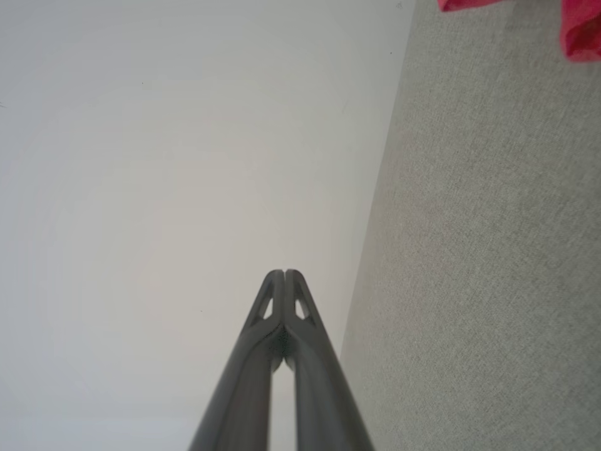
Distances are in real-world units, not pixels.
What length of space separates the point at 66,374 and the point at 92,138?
66.9cm

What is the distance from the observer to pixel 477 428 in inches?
7.70

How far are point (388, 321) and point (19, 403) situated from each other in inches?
42.81

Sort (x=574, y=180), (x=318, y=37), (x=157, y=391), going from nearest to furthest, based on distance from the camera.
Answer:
(x=574, y=180), (x=318, y=37), (x=157, y=391)

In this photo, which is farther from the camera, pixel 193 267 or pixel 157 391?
pixel 157 391

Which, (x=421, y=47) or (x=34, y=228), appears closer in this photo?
(x=421, y=47)

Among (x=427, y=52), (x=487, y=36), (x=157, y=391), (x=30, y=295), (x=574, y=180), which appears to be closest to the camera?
(x=574, y=180)

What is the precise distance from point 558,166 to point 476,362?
12.4 centimetres

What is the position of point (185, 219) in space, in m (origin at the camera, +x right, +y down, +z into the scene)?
(-0.231, -0.012, 0.612)

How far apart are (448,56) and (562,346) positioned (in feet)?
0.669

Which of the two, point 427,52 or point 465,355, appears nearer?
point 465,355

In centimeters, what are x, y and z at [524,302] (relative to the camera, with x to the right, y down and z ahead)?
(11.3, 3.9, 16.1)

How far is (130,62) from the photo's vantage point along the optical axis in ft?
1.534

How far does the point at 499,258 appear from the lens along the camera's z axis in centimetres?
17.8

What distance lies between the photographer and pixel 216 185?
589mm

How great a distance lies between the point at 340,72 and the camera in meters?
0.524

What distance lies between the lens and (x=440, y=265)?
235 mm

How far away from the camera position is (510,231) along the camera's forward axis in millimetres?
171

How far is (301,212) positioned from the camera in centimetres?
63.9

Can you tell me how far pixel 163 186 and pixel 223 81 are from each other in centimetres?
22.3

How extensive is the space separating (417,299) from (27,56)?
0.640m

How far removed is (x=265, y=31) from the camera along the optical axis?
0.482 m

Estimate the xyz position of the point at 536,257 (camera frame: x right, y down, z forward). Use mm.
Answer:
(114, 16, 155)
